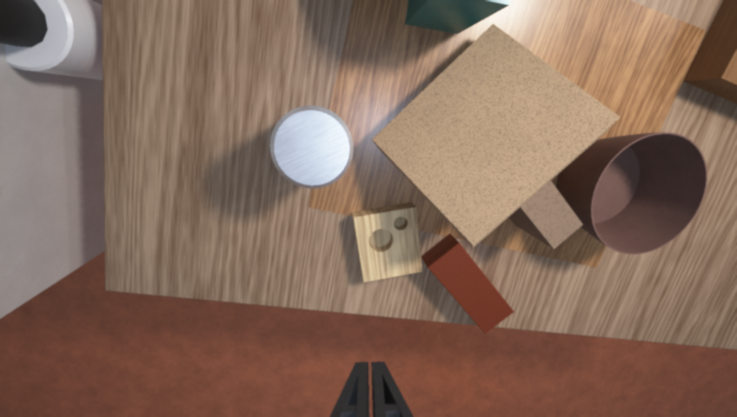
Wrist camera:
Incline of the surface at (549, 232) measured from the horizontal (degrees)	0
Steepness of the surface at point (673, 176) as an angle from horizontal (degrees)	80
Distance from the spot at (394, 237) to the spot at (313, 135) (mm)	184
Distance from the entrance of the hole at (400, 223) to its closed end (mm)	14
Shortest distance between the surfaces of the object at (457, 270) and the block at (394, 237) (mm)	4
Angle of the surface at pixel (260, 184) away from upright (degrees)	90
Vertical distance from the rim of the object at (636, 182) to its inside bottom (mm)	74
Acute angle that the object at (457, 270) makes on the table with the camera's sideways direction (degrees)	51
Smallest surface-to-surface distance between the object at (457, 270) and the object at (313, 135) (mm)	174
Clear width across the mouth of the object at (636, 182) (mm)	142
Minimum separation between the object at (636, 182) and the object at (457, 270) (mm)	132
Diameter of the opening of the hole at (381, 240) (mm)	31
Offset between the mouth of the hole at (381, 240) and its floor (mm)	16
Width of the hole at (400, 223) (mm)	18
